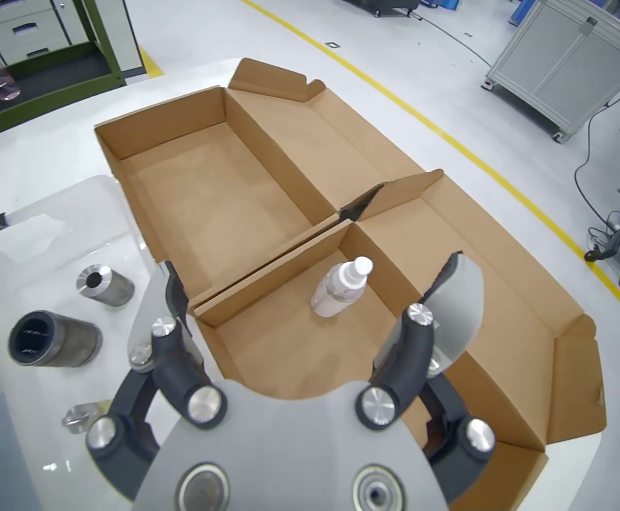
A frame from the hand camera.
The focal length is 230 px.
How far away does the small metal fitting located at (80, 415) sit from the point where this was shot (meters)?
~0.194 m
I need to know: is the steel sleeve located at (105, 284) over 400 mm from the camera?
Nope
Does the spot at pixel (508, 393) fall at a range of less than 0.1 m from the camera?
Nope
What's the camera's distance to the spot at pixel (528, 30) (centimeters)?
~171.5 cm
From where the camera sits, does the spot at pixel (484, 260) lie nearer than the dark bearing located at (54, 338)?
Nope
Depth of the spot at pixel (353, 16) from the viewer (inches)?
~101.1 in
